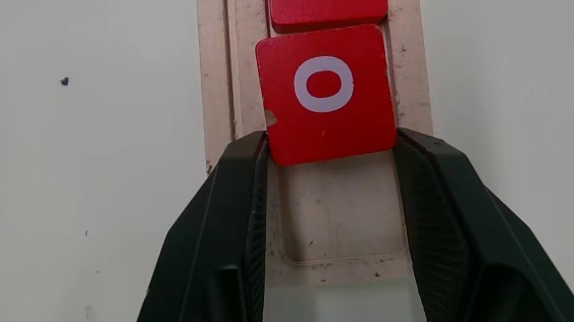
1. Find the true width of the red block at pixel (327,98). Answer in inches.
approximately 1.2 inches
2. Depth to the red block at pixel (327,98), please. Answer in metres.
approximately 0.093 metres
